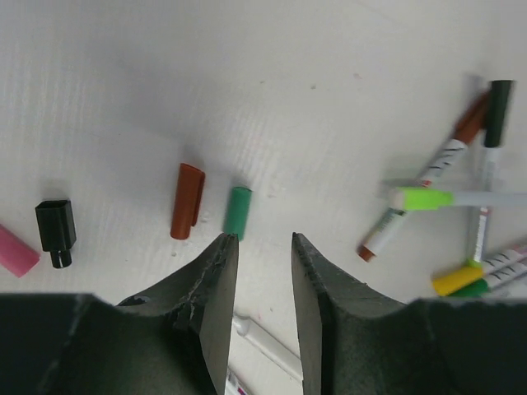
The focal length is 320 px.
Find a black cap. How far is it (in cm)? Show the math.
Position in the image: (53, 213)
Opposite edges: (52, 201), (63, 267)
Size in the image = sqrt((63 - 52)^2 + (267 - 201)^2) = 67 px
Actual size ≈ 3.5 cm
Distance from the camera = focal length * actual size / size in the image = 320 * 3.5 / 67 = 16.7 cm
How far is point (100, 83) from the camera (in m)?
0.153
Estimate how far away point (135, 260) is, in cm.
18.3
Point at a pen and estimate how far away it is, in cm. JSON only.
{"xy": [469, 125], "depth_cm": 20.7}
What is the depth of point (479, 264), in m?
0.248
